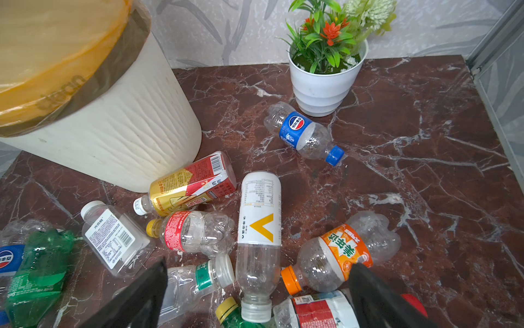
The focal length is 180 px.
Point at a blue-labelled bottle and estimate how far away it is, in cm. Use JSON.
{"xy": [303, 133], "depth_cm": 32.1}
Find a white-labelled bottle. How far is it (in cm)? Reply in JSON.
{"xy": [259, 240], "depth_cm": 25.1}
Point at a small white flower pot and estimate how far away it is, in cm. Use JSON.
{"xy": [321, 91], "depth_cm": 31.9}
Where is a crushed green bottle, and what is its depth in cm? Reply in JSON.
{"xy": [37, 283], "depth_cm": 29.4}
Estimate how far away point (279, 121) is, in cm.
34.2
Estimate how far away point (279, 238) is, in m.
0.266
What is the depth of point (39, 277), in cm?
29.8
